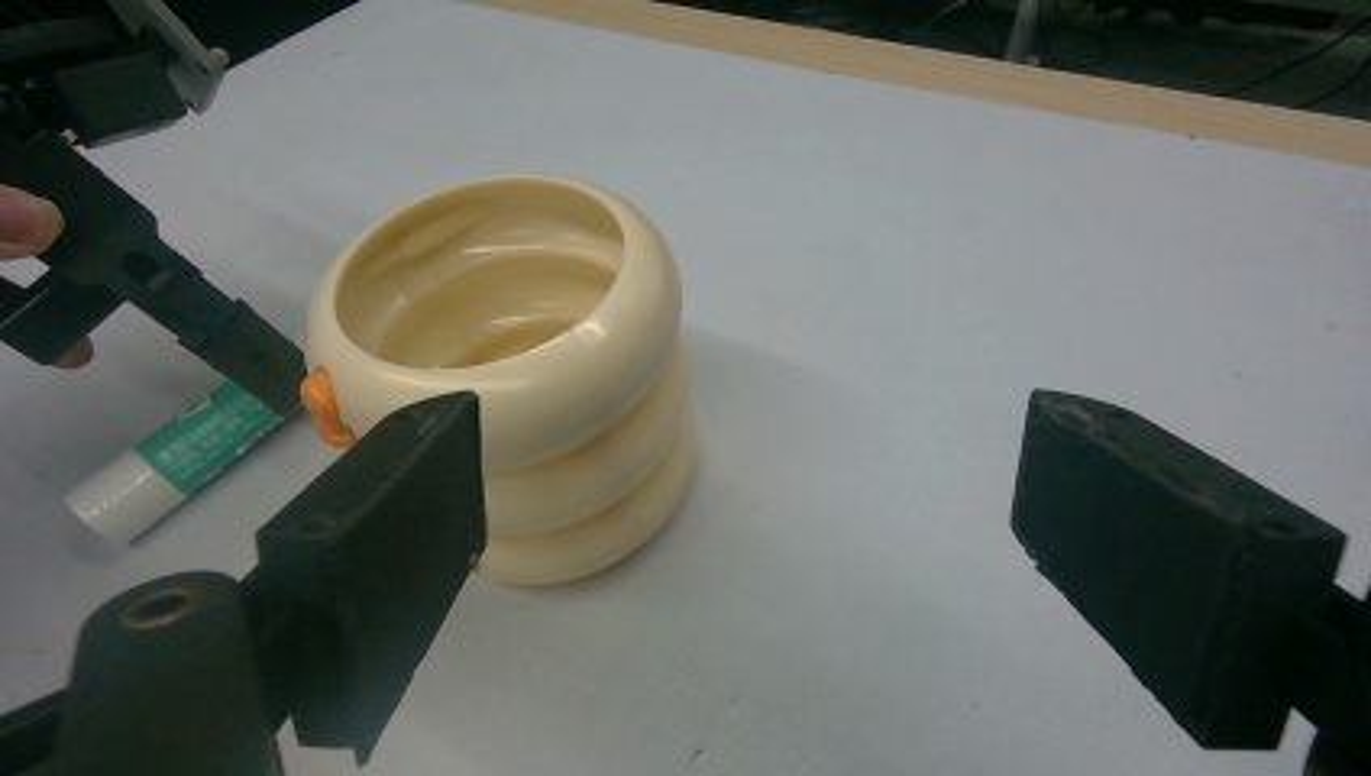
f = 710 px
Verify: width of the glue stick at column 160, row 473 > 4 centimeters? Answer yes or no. No.
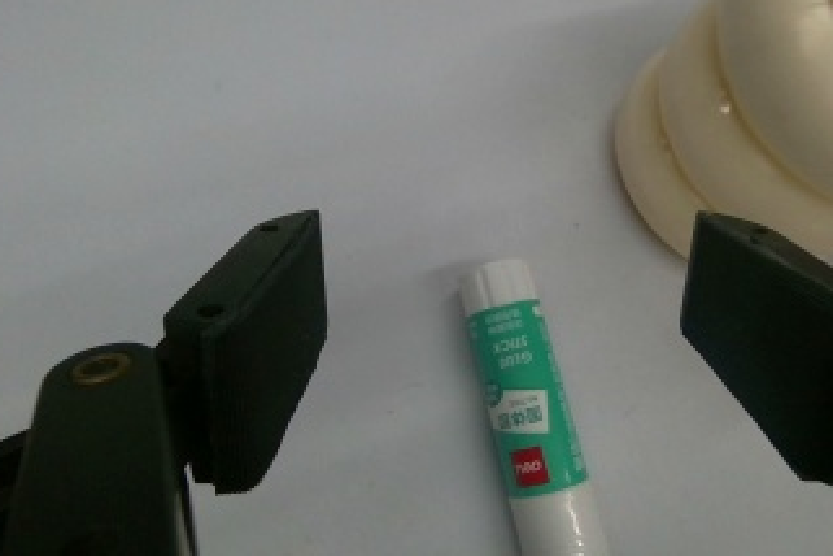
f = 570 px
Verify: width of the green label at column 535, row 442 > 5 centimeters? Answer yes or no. No.
